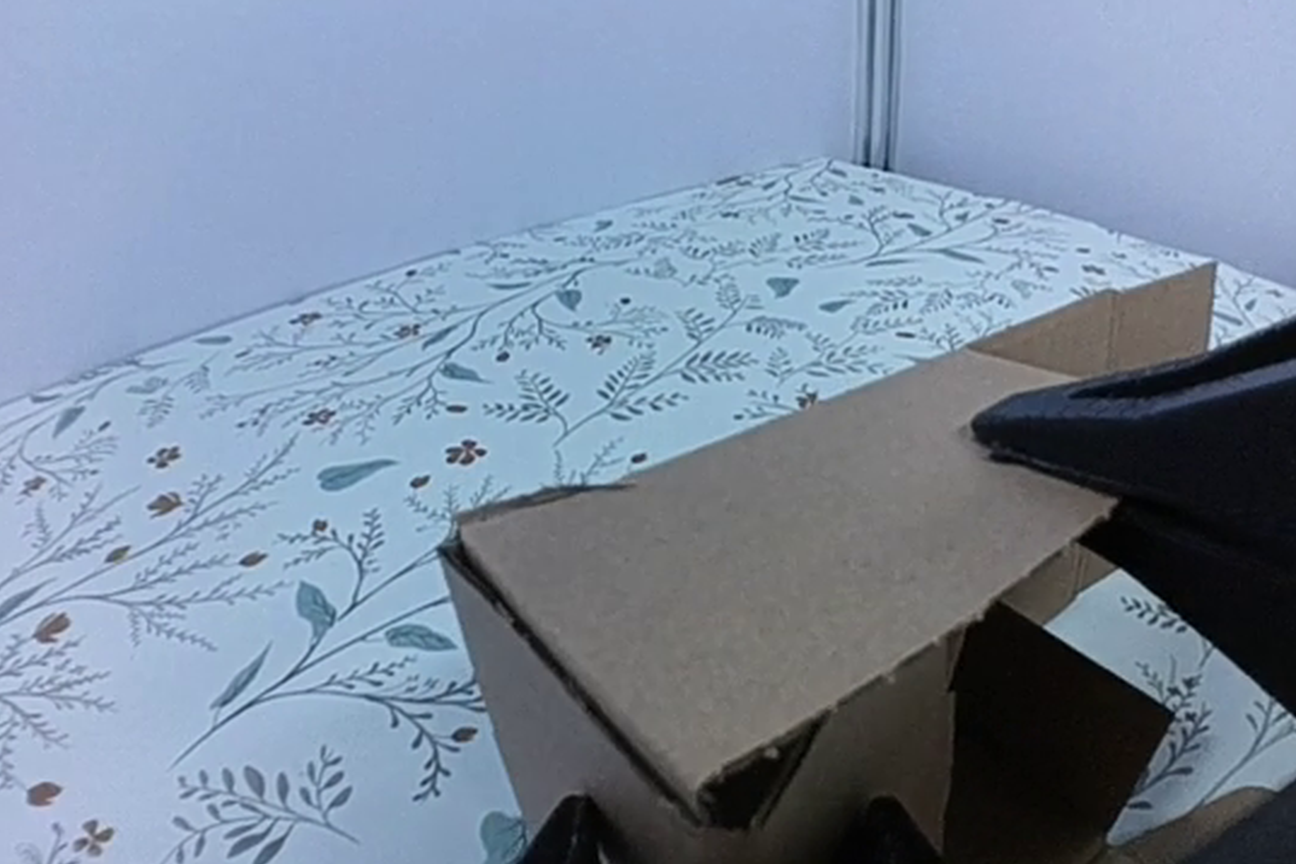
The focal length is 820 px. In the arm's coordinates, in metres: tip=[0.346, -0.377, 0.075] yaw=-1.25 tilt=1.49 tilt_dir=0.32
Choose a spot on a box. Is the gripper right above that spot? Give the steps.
Box: pixel (775, 631)
Where the gripper would land: (726, 807)
Error right in the image ≈ 0.005 m
Error up in the image ≈ 0.003 m
Image right, in the arm's axes = (cos(yaw), sin(yaw)) = (cos(-1.25), sin(-1.25)) = (0.315, -0.949)
Image up, in the arm's axes = (-sin(yaw), cos(yaw)) = (0.949, 0.315)
Move = error right × image right + error up × image up = 0.005 × (0.315, -0.949) + 0.003 × (0.949, 0.315) = (0.004, -0.004) m
Goal = tip + move = (0.346, -0.377) + (0.004, -0.004) = (0.350, -0.381) m
Distance to move = √(0.004² + (-0.004)²) = 0.006 m
Lined up (within 0.02 m)? 0.006 < 0.02, so yes
